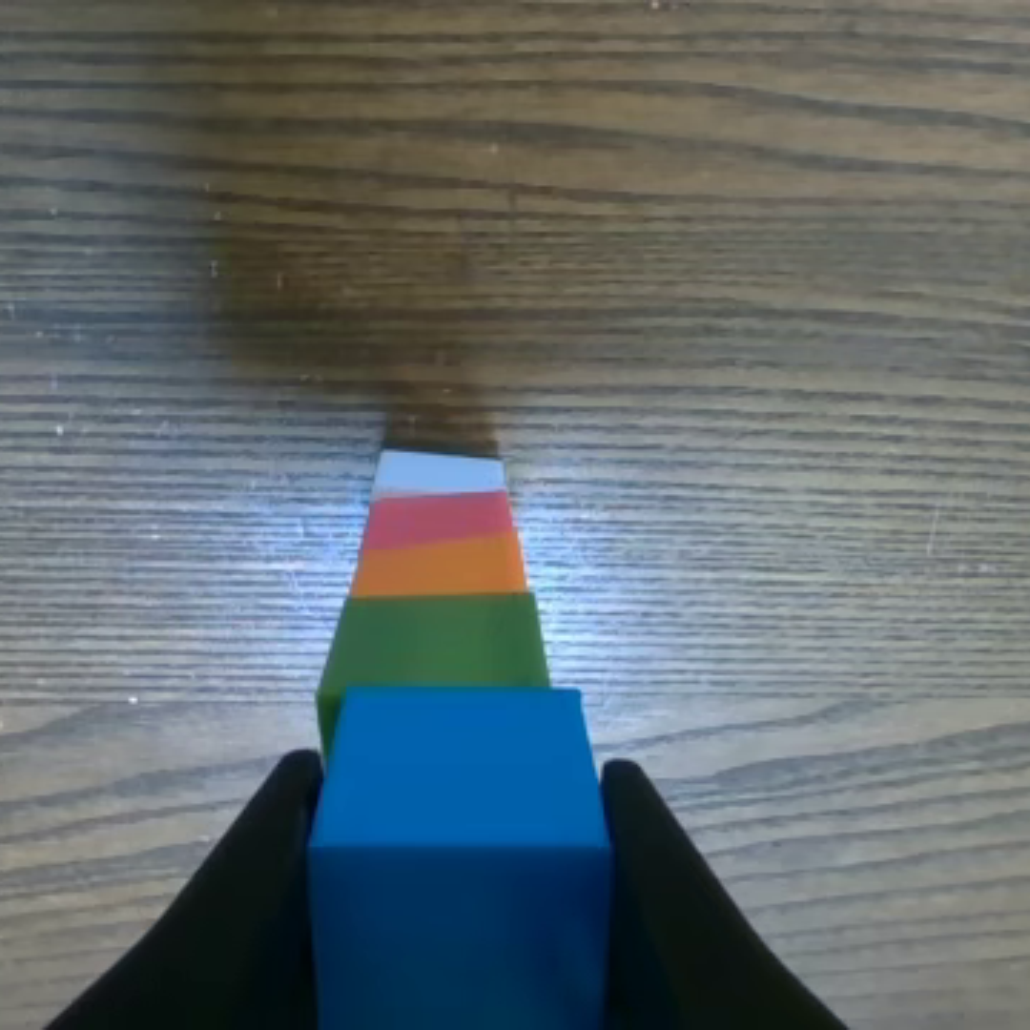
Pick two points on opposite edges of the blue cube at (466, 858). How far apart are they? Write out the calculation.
True size ~ 2.5 cm
Edge pixels: (310, 858), (610, 858)
Size in pixels = 610 - 310 = 300 px
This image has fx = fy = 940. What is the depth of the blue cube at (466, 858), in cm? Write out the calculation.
Depth = focal length * true size / size in pixels = 940 * 2.5 / 300 = 7.8 cm
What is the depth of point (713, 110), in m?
0.180
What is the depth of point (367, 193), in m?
0.184
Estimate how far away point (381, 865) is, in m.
0.078
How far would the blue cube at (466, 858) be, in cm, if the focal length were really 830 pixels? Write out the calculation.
Depth = focal length * true size / size in pixels = 830 * 2.5 / 300 = 6.9 cm
